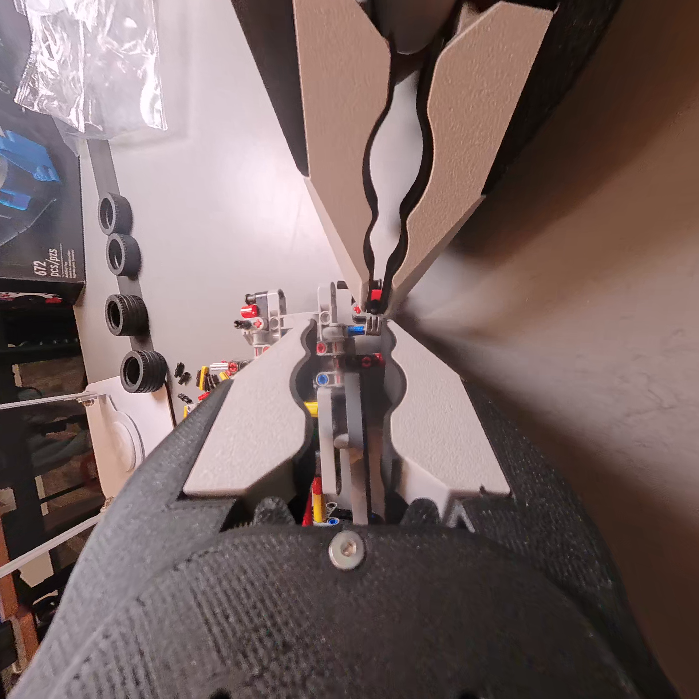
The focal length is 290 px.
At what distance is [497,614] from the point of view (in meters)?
0.043

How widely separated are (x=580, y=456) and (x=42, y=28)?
537mm

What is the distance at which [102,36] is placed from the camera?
255mm

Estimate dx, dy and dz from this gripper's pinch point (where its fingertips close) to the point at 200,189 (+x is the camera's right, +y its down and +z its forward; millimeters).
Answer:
(-125, -120, 93)

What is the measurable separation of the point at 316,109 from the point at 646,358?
15.1cm

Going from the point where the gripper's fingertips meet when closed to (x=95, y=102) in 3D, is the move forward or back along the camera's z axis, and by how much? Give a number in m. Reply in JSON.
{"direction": "forward", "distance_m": 0.118}

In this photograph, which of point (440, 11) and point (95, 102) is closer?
point (440, 11)

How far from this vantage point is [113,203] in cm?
29.5

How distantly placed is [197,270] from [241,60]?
0.156 m

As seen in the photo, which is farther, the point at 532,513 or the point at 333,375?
the point at 333,375

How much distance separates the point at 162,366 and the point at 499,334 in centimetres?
30.7

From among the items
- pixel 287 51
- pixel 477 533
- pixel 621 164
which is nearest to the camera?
pixel 477 533

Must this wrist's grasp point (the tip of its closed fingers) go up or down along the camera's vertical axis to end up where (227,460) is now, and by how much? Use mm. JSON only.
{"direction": "down", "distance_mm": 41}

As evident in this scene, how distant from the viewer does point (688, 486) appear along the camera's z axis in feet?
0.375

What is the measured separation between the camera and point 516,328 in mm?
139

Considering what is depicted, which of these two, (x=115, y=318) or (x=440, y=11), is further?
(x=115, y=318)

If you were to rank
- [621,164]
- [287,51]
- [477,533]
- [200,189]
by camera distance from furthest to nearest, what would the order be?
[200,189], [621,164], [287,51], [477,533]

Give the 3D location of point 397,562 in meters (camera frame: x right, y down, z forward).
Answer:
(0.008, 0.035, 0.049)

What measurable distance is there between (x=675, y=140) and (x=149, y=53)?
352 mm

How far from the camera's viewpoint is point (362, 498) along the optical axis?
0.141m

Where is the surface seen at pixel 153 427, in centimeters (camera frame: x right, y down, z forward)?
(-21.5, 8.6, 32.2)

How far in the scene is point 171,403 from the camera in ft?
1.004

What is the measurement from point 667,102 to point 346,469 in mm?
197

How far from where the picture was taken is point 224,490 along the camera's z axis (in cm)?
6.3

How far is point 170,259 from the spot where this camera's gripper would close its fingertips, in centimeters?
22.3

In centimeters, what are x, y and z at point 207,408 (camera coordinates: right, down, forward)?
(-4.0, 1.7, 8.3)

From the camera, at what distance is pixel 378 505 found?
0.612 feet
